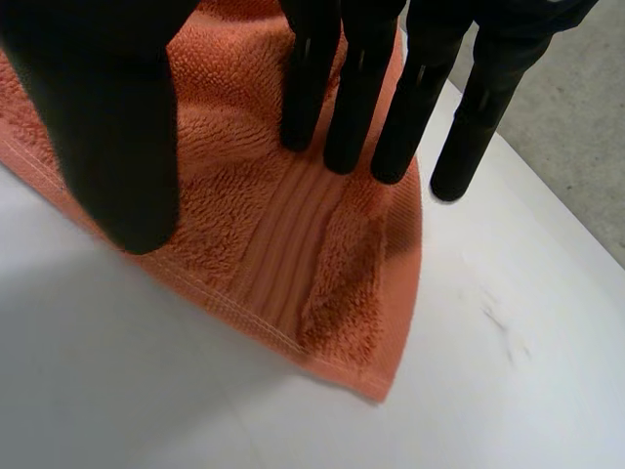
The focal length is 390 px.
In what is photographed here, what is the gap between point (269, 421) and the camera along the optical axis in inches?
4.48

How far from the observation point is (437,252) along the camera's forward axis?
0.705 feet

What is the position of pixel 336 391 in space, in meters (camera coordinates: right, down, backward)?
(0.009, 0.054, -0.131)

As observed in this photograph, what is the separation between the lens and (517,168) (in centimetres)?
45.4

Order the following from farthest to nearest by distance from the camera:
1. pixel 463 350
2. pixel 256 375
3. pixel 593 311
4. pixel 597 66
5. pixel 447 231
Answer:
pixel 597 66 → pixel 593 311 → pixel 447 231 → pixel 463 350 → pixel 256 375

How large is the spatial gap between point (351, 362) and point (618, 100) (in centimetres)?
50.6

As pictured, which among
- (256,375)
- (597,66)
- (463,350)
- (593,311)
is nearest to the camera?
(256,375)

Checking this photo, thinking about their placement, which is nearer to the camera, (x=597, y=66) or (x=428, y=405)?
(x=428, y=405)

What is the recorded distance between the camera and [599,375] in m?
0.239

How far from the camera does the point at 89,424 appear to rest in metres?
0.092

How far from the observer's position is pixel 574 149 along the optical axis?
0.485m

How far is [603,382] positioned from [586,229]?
1.074 feet

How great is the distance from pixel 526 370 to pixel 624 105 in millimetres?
418

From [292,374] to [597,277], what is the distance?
0.371 meters

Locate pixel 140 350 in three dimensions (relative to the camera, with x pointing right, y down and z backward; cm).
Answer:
(-4.7, 3.3, -10.6)

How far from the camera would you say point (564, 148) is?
49.1 centimetres

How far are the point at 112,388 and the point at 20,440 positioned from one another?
0.020 meters

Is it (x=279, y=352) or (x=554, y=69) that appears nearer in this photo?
(x=279, y=352)

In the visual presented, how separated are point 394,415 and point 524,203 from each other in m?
0.312

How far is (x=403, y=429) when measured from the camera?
0.443 feet

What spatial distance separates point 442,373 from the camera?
161 mm

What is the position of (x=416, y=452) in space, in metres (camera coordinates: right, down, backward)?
(0.037, 0.077, -0.133)

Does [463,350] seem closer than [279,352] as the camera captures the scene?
No
